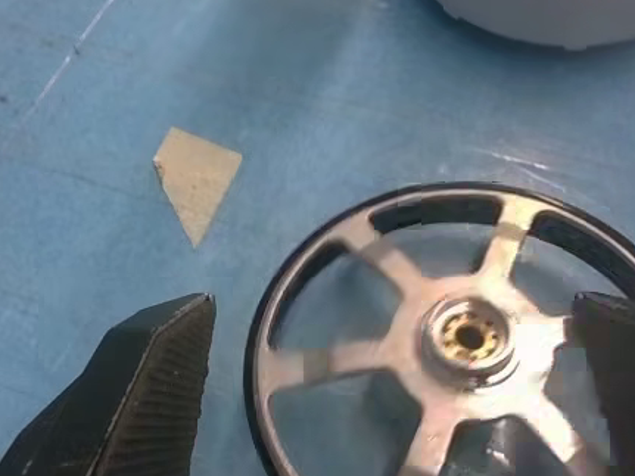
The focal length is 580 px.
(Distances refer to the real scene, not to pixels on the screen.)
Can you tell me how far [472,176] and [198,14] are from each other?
0.333ft

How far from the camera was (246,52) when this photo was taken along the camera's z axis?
17.6 cm

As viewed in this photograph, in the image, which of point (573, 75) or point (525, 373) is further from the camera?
point (573, 75)

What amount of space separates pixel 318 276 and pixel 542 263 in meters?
0.053

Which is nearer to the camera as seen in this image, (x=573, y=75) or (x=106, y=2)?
(x=573, y=75)

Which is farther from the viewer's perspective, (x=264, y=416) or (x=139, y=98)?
(x=139, y=98)

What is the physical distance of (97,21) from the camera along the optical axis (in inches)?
7.39

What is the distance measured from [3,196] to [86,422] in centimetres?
11.6

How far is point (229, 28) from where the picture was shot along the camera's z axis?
0.182m

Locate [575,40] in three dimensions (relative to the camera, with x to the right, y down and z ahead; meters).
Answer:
(0.070, -0.053, 0.156)

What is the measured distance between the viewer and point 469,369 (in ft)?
0.333

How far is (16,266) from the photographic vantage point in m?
0.148

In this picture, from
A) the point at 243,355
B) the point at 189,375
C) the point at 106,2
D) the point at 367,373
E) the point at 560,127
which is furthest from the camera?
the point at 106,2

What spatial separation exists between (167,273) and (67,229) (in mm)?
31

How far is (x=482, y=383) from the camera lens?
0.102m

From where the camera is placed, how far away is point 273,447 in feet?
0.340

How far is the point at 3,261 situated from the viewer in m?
0.149

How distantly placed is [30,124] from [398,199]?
0.112 m

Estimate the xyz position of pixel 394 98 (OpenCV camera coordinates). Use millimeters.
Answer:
(22, -39, 165)

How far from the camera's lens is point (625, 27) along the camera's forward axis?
0.153 metres

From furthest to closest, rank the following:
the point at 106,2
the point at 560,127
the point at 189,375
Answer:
the point at 106,2
the point at 560,127
the point at 189,375

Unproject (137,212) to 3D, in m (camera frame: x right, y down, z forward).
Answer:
(-0.047, -0.006, 0.153)
